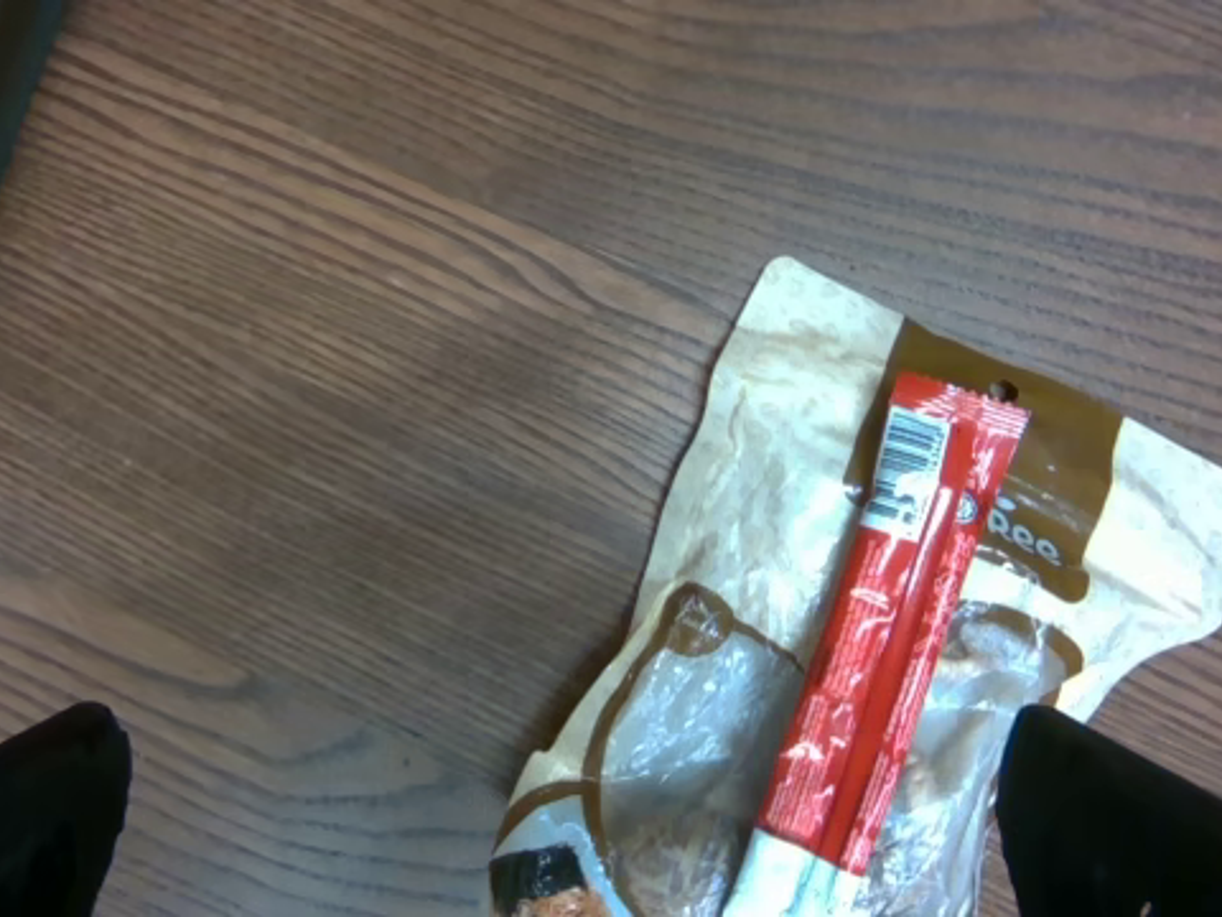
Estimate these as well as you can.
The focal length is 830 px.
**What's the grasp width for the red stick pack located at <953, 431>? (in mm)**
about 27 millimeters

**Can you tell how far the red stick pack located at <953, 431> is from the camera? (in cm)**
about 21.4 centimeters

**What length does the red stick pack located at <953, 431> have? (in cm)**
about 12.5 centimeters

